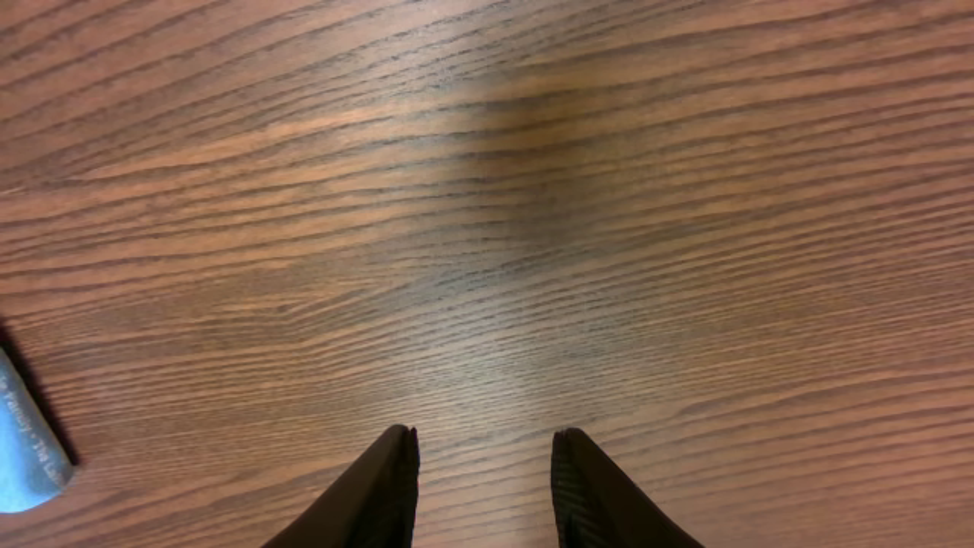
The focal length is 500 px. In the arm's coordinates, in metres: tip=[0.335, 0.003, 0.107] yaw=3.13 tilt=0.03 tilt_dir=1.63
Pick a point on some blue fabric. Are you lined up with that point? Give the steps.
Blue fabric: pixel (35, 465)
Going straight down, the gripper lands at: (483, 231)
Offset right in the picture ≈ -0.223 m
Offset up in the picture ≈ -0.122 m
Picture right, in the arm's axes = (cos(yaw), sin(yaw)) = (cos(3.13), sin(3.13)) = (-1.000, 0.012)
Picture up, in the arm's axes = (-sin(yaw), cos(yaw)) = (-0.012, -1.000)
Move = offset right * picture right + offset up * picture up = -0.223 * (-1.000, 0.012) + (-0.122) * (-0.012, -1.000) = (0.224, 0.119) m
New position = tip + move = (0.335, 0.003) + (0.224, 0.119) = (0.559, 0.122) m
Distance to move = sqrt(0.224^2 + 0.119^2) = 0.254 m
Lined up (within 0.02 m)? 0.254 >= 0.02, so no
